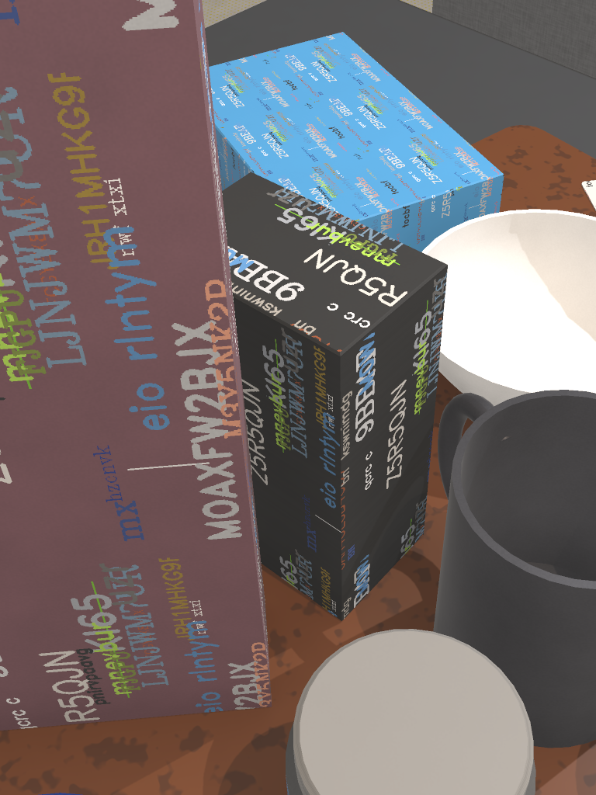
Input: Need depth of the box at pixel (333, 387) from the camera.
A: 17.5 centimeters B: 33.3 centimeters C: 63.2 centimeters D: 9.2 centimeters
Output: B: 33.3 centimeters
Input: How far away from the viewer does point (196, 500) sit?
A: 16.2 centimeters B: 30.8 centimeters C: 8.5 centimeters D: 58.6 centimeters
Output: B: 30.8 centimeters
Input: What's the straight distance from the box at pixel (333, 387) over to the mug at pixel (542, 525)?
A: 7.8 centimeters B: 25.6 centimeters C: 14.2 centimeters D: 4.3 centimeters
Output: C: 14.2 centimeters
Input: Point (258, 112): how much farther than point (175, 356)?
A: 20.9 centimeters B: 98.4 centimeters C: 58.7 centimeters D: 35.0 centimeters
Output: D: 35.0 centimeters
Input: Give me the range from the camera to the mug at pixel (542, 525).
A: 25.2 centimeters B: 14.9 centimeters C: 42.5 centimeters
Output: C: 42.5 centimeters
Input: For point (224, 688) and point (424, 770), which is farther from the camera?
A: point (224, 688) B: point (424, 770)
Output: A: point (224, 688)
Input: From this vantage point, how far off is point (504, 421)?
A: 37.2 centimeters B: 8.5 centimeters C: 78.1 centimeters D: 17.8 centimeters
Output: A: 37.2 centimeters
